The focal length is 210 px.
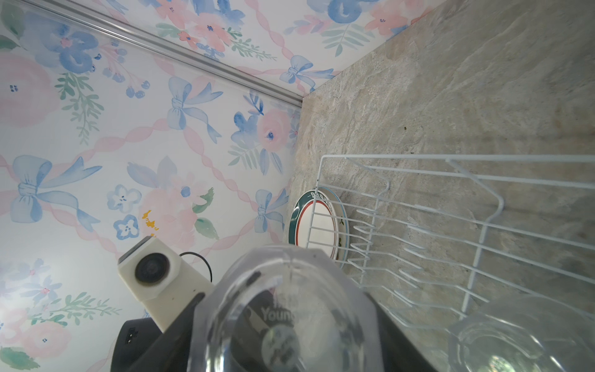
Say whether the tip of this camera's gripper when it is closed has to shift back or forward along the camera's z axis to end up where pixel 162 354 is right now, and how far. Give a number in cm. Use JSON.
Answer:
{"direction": "back", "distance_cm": 3.1}

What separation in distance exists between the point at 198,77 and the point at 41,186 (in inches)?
18.18

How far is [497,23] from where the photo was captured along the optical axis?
270mm

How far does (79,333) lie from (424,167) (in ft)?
2.760

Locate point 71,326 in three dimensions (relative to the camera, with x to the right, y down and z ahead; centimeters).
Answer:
(-51.5, 32.5, 51.3)

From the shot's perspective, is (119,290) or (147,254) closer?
(147,254)

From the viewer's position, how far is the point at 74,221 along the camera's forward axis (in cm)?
51.1

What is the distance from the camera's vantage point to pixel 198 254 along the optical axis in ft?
2.104

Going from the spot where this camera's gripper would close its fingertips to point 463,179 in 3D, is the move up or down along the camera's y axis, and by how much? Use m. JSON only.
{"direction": "up", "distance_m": 0.059}

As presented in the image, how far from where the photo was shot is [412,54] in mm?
373

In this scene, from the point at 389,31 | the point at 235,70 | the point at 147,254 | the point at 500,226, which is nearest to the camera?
the point at 147,254

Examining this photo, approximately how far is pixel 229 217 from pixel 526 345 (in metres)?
0.640

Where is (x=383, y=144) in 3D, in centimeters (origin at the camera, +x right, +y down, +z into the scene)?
(19.6, -7.5, 40.2)

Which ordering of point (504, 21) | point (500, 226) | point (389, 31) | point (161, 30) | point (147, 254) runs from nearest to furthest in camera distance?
point (147, 254), point (500, 226), point (504, 21), point (389, 31), point (161, 30)

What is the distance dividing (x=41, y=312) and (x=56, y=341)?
3.07 inches

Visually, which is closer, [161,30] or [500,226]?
[500,226]

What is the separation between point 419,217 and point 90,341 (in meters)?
0.798

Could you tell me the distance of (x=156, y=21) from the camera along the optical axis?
52.1cm

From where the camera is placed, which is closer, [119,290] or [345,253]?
[345,253]

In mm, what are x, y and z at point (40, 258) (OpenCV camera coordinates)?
(-561, 159, 485)

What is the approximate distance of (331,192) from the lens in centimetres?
45.3

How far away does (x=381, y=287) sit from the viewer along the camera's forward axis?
360 mm

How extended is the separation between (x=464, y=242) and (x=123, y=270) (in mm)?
362

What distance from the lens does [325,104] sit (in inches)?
23.89

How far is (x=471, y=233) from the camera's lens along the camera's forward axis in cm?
26.1

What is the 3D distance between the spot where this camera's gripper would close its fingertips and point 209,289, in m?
0.114

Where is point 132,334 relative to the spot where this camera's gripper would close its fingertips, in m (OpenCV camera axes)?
(-0.145, 0.086, 0.111)
